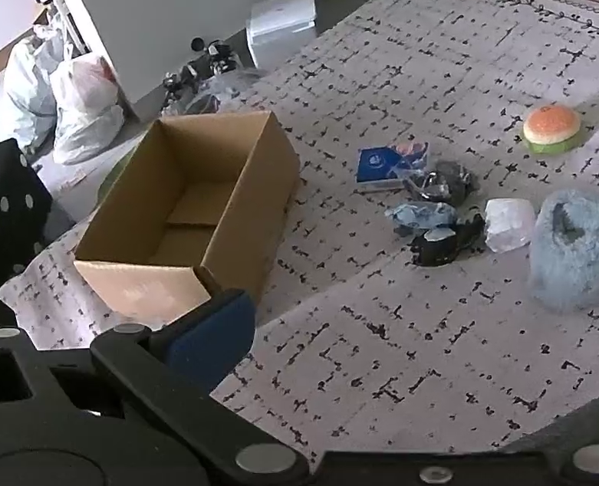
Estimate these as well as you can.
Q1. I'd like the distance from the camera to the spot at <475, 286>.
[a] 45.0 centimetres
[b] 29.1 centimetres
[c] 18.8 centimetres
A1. a

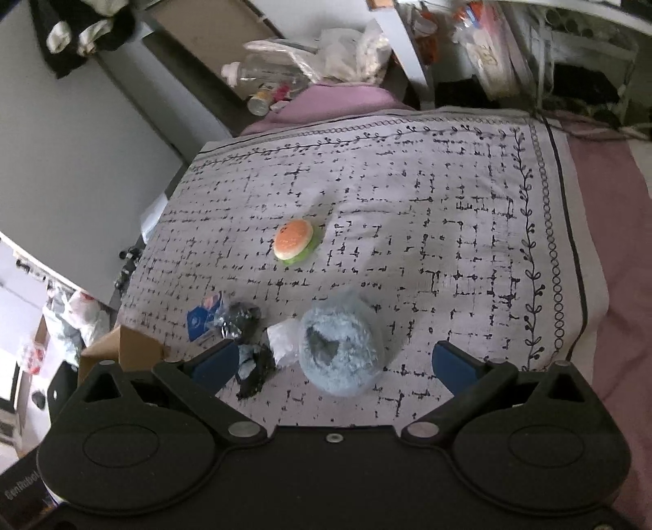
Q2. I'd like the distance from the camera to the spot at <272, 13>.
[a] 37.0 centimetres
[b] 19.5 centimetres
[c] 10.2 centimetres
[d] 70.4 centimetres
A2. d

